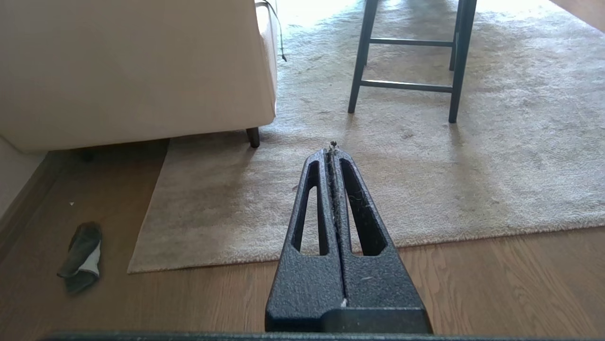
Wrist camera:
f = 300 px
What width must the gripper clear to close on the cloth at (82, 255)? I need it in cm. I'd put it at 9.8 cm.
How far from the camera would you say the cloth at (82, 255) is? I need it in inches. Approximately 33.3 in.
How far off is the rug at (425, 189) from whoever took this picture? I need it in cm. It's about 92.1 cm away.
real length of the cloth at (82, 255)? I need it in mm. I'd say 208 mm.
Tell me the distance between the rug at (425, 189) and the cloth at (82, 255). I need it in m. Somewhere around 1.009 m.
